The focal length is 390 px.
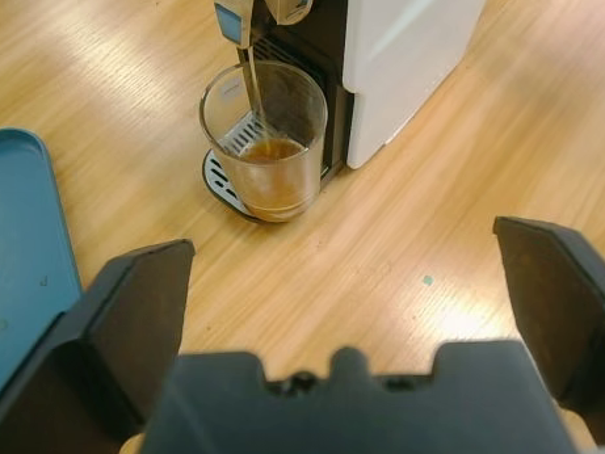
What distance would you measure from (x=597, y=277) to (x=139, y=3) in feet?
1.556

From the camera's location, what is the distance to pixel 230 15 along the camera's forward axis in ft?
0.669

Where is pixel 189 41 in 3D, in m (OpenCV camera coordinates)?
(-0.106, -0.176, 0.405)

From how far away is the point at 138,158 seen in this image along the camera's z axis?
1.153 ft

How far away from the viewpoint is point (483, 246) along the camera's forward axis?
314 millimetres

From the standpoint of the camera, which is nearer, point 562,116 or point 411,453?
point 411,453

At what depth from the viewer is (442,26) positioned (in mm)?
288

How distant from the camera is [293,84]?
0.840 ft

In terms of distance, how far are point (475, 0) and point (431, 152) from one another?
0.118 meters

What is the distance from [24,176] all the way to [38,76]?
105mm

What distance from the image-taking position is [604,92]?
37.9 cm

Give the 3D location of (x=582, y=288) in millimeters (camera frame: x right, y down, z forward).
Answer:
(57, 12, 73)

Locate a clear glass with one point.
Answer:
(265, 141)

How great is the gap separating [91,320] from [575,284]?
0.318 ft

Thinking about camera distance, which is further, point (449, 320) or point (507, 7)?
point (507, 7)

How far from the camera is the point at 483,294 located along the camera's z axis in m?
0.297

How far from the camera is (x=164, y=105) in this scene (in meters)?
0.374

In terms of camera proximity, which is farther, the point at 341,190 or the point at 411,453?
the point at 341,190
